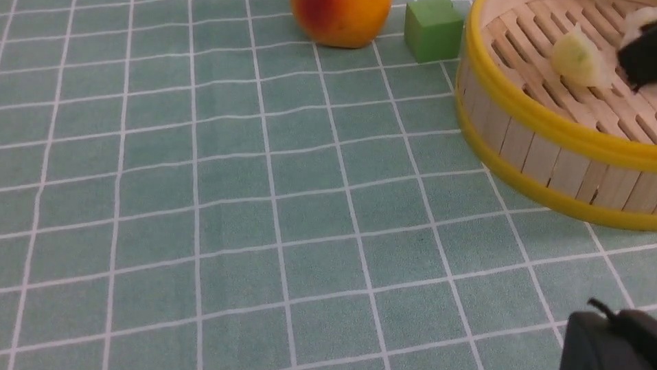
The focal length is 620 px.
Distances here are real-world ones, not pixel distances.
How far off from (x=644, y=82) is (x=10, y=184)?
1.334 ft

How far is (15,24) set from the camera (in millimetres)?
526

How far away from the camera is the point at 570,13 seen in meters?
0.47

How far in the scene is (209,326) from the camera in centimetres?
33.5

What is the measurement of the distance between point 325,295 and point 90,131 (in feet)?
0.69

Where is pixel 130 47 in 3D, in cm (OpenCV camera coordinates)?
(-15.5, -10.8, 50.2)

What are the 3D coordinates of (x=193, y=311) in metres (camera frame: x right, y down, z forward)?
(-0.074, 0.069, 0.342)

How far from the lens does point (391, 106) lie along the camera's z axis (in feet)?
1.46

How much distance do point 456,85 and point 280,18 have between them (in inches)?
6.69

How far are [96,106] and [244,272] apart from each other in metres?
0.19

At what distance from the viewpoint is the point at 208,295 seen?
348 millimetres

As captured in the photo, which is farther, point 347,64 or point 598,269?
point 347,64

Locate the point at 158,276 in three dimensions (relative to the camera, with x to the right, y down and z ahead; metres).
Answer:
(-0.096, 0.052, 0.358)

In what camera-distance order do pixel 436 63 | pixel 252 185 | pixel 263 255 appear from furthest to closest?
pixel 436 63 > pixel 252 185 > pixel 263 255

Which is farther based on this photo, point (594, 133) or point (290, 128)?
point (290, 128)

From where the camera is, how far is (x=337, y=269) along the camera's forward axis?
0.36 m

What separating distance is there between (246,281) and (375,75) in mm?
198

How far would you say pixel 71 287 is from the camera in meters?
0.36

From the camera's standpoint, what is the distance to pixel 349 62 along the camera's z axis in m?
0.48

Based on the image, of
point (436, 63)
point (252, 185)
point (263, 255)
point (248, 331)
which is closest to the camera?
point (248, 331)

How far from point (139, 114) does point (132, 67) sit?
0.05 metres

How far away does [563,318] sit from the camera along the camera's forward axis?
0.33 m

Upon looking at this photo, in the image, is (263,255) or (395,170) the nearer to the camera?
(263,255)
